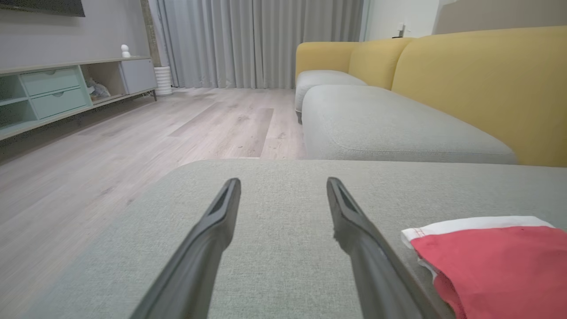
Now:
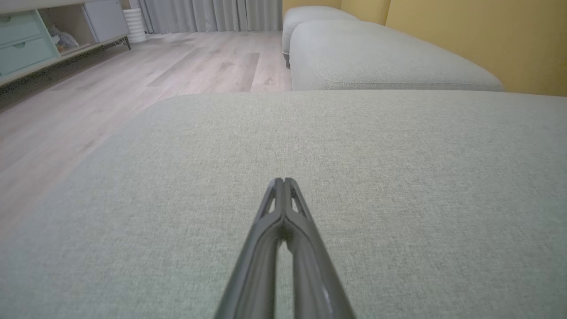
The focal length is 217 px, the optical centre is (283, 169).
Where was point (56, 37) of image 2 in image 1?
[92, 88]
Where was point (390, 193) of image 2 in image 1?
hidden
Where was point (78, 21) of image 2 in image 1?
[113, 75]
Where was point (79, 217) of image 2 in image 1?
[98, 305]
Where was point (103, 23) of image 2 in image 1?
[136, 78]
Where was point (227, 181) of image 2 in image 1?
[250, 273]
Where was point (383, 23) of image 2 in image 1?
[389, 87]
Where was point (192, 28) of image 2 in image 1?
[213, 84]
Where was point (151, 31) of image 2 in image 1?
[177, 85]
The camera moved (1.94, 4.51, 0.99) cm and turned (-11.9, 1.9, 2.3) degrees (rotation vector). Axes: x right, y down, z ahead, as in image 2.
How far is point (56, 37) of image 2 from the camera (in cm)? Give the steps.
Match in image 1: (92, 88)
Lens distortion: too large to triangulate
Depth ≈ 163.0 cm
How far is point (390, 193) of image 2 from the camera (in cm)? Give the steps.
Match in image 1: hidden, so can't triangulate
Depth ≈ 19.5 cm
